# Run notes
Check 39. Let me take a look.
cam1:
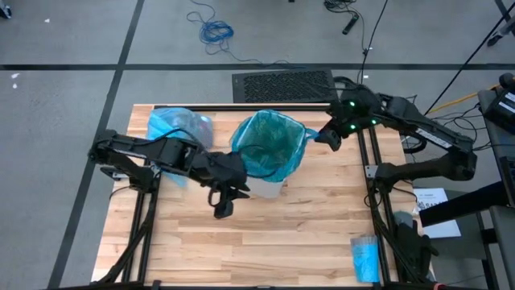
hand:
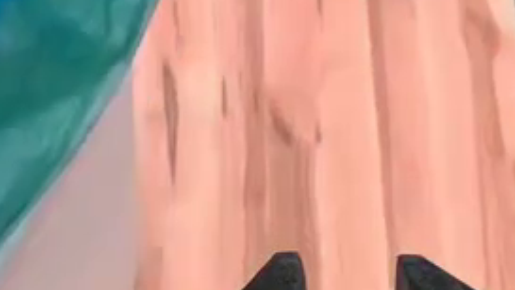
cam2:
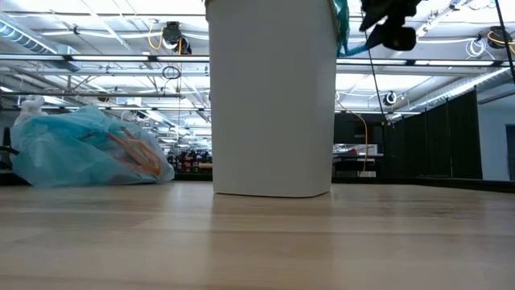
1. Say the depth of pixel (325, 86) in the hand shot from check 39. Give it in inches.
19.0 inches
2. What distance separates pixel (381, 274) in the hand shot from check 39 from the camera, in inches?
16.6 inches
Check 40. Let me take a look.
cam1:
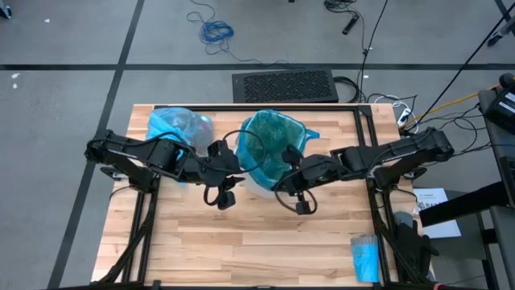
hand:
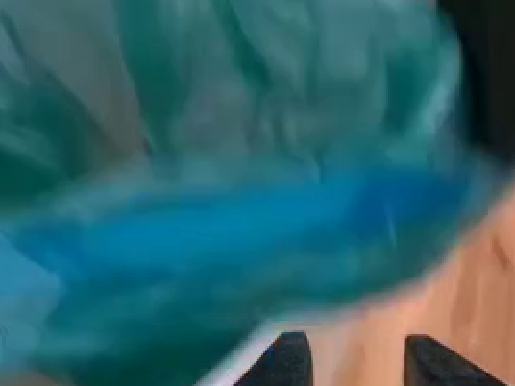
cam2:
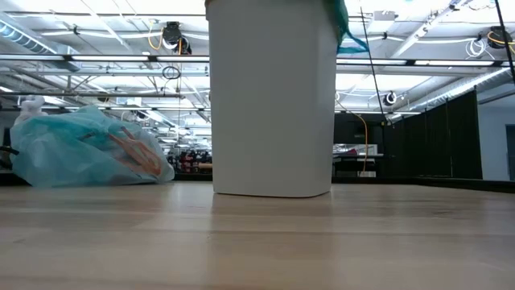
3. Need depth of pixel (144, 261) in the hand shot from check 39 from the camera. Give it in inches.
16.1 inches
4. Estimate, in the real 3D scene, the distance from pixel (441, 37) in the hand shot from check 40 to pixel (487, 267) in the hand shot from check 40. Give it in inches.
11.9 inches
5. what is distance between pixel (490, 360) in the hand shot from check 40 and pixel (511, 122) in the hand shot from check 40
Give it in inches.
11.4 inches
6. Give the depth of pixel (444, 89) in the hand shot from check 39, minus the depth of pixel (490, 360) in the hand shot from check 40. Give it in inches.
3.3 inches
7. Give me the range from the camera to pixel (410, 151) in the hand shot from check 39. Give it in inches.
18.3 inches
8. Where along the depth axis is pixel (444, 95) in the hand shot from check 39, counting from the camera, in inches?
19.3 inches
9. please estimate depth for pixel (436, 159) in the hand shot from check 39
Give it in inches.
18.3 inches
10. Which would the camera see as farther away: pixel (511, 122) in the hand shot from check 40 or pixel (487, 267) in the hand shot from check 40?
Pixel (487, 267) in the hand shot from check 40
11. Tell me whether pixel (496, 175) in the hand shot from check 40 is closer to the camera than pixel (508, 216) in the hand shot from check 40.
Yes
